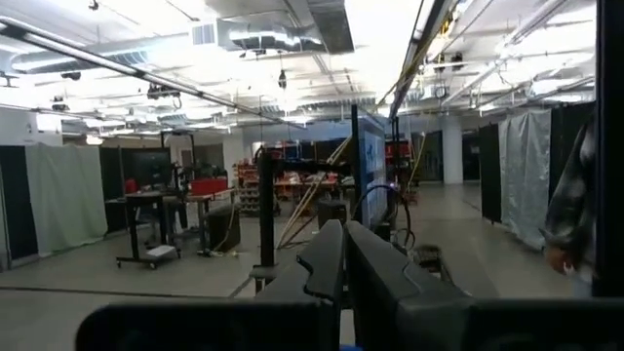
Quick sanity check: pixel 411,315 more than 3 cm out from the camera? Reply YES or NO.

YES.

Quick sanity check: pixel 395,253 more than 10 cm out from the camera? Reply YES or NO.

NO.

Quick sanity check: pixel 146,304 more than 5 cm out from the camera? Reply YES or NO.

NO.

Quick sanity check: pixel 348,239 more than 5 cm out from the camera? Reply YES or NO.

YES.

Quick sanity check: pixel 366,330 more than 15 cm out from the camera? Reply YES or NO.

NO.

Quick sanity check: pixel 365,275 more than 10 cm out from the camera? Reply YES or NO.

NO.

